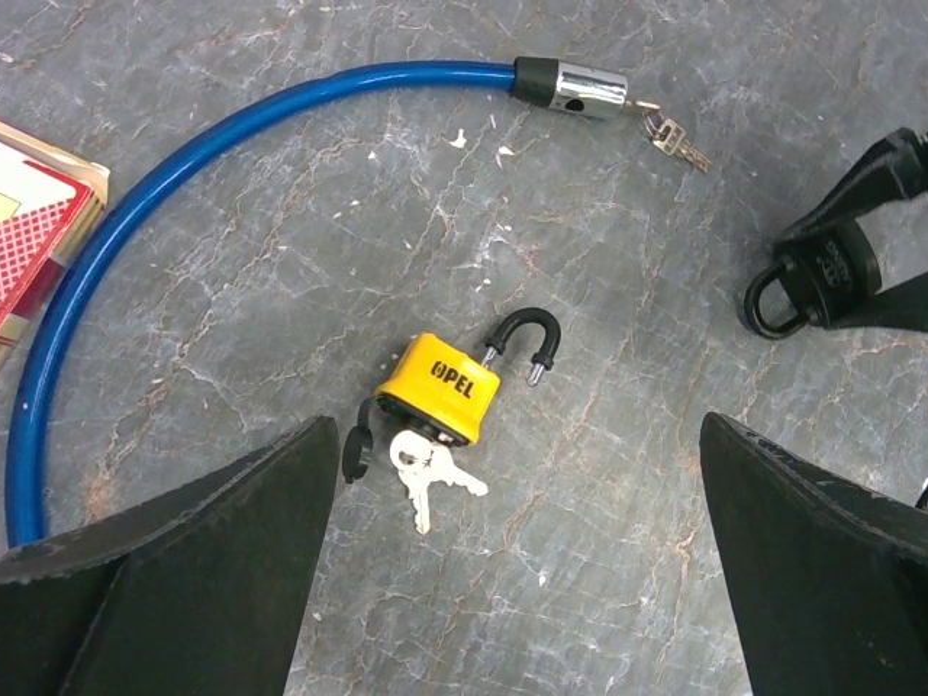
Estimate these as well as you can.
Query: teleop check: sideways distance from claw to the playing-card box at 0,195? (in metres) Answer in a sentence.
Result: In the left-right direction, the playing-card box at 0,195 is displaced from the claw by 0.201 metres left.
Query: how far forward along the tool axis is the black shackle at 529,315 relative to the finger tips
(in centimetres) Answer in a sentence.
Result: In the pointing direction, the distance still to close between the jaws and the black shackle at 529,315 is 12.9 centimetres.
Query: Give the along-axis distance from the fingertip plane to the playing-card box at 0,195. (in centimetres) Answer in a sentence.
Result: Only counting the approach direction, the playing-card box at 0,195 is forward of the fingertip plane by 12.1 centimetres.
